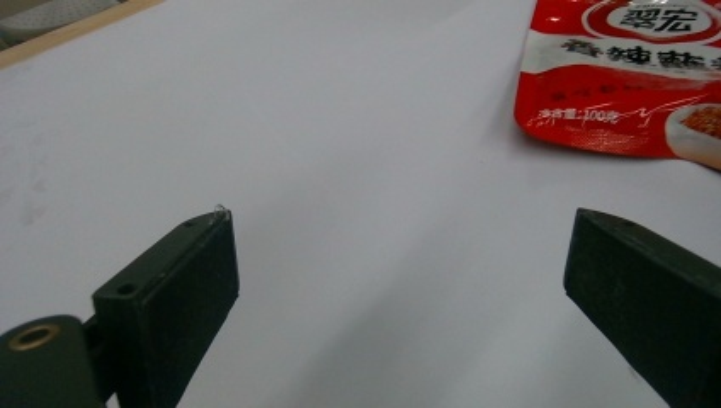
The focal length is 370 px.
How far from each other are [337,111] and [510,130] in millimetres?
105

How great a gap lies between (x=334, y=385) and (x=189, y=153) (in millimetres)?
159

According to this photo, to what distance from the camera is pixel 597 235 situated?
0.076 meters

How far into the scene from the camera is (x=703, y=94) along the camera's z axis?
7.13 inches

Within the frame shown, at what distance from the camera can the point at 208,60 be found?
0.923 feet

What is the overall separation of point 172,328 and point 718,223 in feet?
0.736

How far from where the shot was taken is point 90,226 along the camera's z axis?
0.197 meters

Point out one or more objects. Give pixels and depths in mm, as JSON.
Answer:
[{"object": "packet", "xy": [628, 77], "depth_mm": 201}]

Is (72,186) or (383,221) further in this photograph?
(72,186)

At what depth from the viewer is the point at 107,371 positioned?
0.061m

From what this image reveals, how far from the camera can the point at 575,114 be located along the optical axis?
19.2 centimetres

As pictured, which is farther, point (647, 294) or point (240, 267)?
point (240, 267)

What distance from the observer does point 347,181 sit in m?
0.201

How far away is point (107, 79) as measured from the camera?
0.278 metres

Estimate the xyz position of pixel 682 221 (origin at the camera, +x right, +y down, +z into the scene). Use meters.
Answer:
(0.151, 0.008, 0.171)

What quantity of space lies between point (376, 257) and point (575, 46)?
7.76 inches

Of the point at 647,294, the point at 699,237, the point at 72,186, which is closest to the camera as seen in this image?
the point at 647,294

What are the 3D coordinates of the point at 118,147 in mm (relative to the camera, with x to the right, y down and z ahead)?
(-154, -36, 232)
